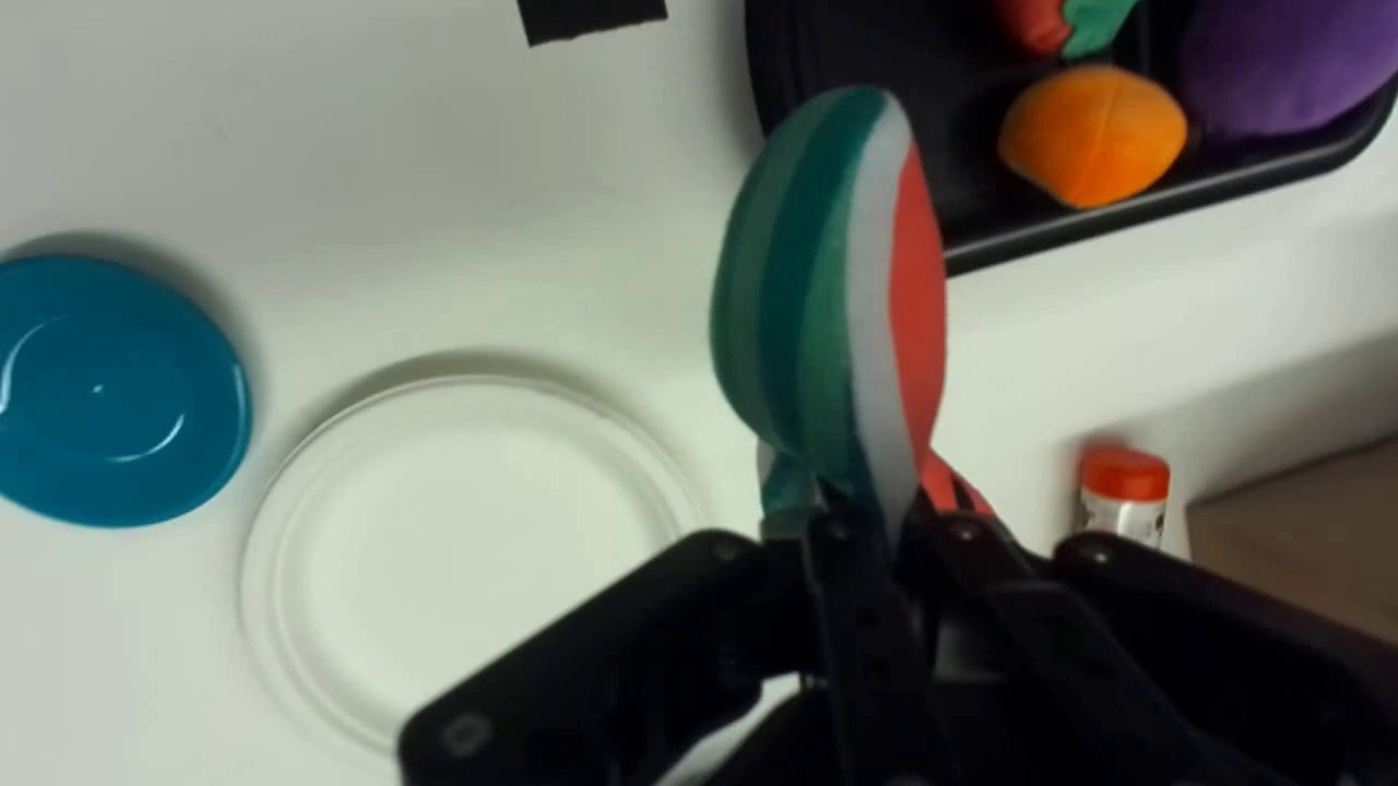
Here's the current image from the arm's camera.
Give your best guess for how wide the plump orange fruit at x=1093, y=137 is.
2.2 in
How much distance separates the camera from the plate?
12.6 in
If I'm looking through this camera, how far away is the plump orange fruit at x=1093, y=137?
10.7 in
